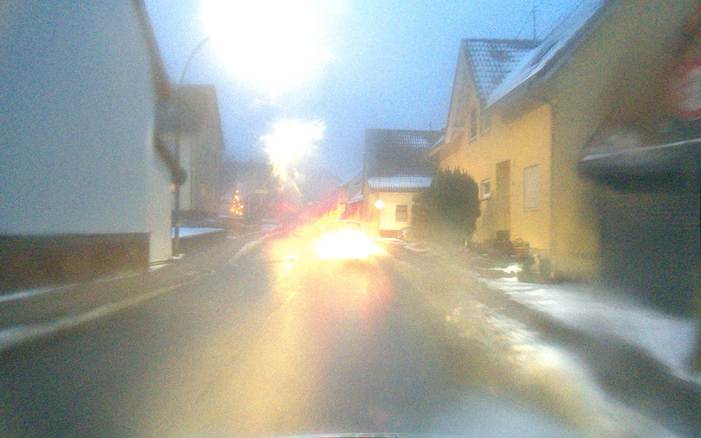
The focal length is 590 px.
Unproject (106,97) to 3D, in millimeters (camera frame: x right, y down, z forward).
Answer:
(-5299, -2381, 12488)

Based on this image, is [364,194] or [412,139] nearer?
[364,194]

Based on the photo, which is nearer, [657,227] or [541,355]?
[541,355]

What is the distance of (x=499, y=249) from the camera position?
17.4m

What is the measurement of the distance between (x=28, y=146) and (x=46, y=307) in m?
2.76

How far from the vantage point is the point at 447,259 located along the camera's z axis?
19713 mm

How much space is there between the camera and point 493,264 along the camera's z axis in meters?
14.9

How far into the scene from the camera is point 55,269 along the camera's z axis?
1100cm

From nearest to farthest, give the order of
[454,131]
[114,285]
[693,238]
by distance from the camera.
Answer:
[693,238]
[114,285]
[454,131]

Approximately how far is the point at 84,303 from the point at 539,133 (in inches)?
463

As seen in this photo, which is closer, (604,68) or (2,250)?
(2,250)

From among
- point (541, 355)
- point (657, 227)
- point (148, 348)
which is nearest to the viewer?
point (541, 355)

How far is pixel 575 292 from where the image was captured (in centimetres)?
1162

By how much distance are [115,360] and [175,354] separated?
620 millimetres

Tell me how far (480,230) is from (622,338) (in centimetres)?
1472

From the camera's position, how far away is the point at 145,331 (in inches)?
312

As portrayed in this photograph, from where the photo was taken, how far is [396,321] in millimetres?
8859

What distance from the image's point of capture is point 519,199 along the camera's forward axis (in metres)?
17.4

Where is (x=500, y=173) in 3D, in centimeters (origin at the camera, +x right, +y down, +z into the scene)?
(478, -132, 1959)

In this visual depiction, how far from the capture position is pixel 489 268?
14792 mm

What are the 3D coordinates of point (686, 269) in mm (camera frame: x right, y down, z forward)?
(4951, 781, 8847)

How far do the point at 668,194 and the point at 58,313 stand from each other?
9.42 m

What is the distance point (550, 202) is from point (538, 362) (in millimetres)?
9701
